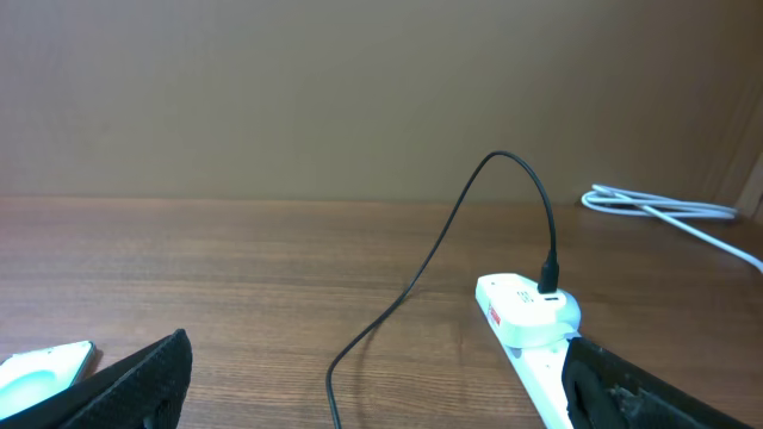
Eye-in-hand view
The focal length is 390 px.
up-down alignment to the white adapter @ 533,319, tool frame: down by 127 mm
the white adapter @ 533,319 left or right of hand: right
